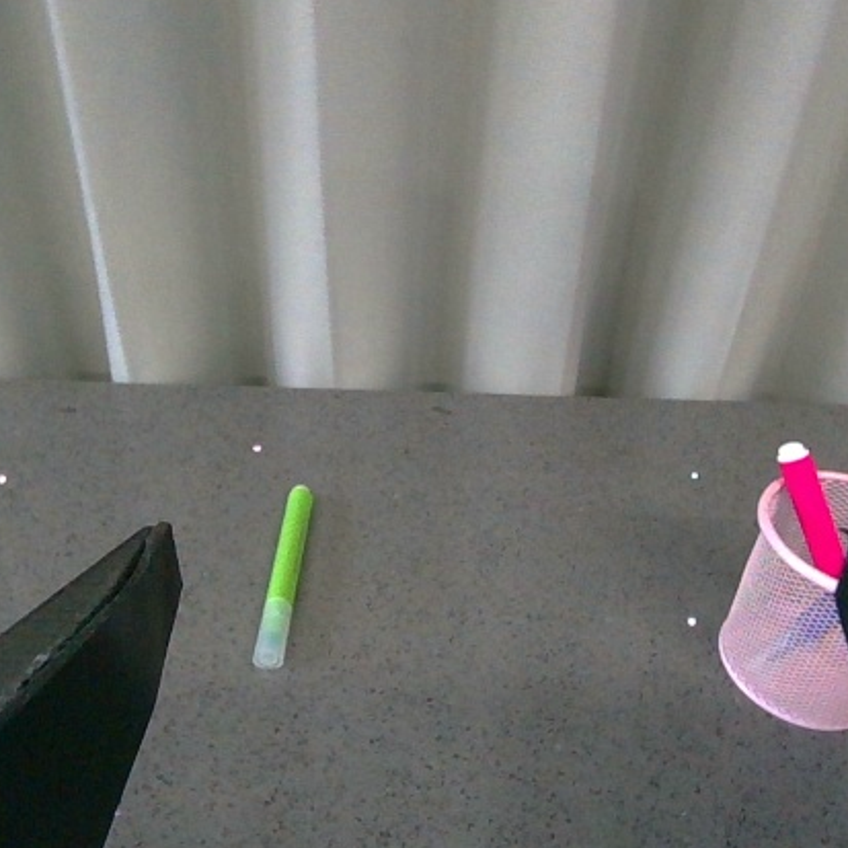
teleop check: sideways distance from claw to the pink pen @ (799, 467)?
154 millimeters right
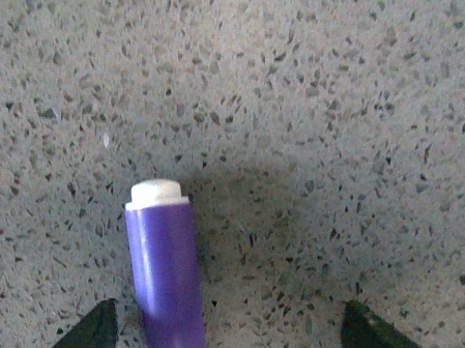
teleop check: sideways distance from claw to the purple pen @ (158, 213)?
15 millimeters left
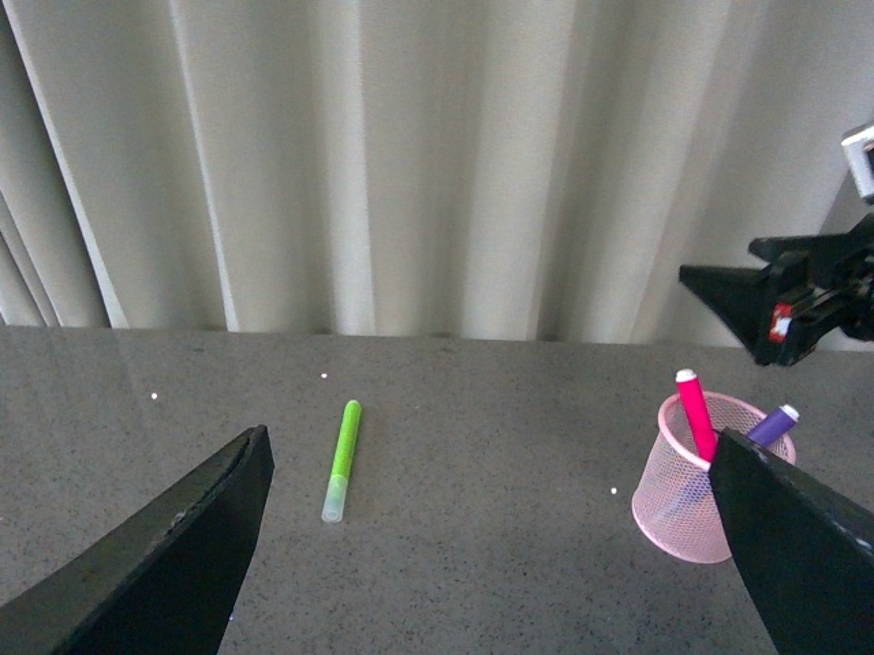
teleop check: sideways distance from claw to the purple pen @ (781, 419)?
209 millimeters right
